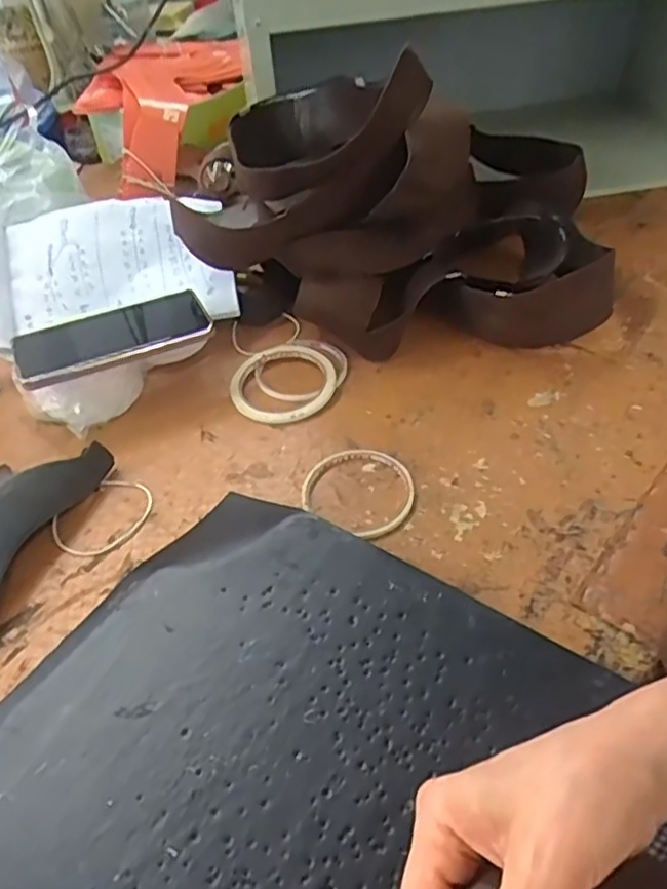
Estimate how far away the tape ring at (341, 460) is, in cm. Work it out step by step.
Opposite edges: (301, 494), (416, 494)
True span ≈ 8.8 cm
Span in pixels = 416 − 301 = 115 px
Focal length ≈ 690 px
Distance = focal length × true span ÷ span in pixels = 690 × 8.8 ÷ 115 = 52.8 cm
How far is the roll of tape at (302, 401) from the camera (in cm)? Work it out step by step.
Opposite edges: (230, 398), (347, 369)
True span ≈ 10.9 cm
Span in pixels = √((347 − 230)² + (398 − 369)²) = 121 px
Distance = focal length × true span ÷ span in pixels = 690 × 10.9 ÷ 121 = 62.2 cm
